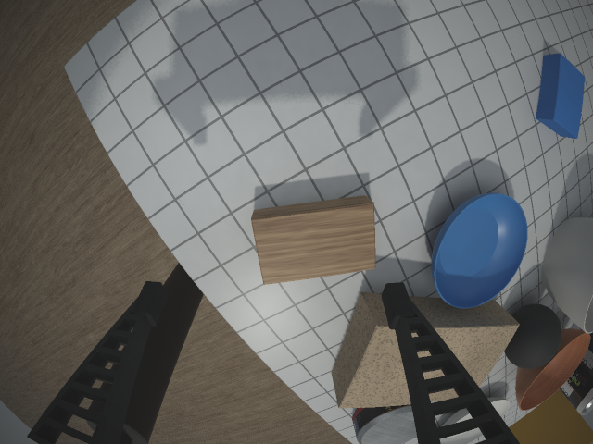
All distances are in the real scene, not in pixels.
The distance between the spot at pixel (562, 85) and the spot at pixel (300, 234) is 9 in.
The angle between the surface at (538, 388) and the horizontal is 62°.
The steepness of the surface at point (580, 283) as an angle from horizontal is 88°.
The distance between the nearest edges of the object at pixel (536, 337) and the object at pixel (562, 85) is 6 in.
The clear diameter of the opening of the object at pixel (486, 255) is 3 in.
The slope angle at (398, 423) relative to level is 0°.
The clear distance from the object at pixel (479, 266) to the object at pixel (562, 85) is 3 in.
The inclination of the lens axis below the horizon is 71°.
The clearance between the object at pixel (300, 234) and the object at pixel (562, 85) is 7 in.
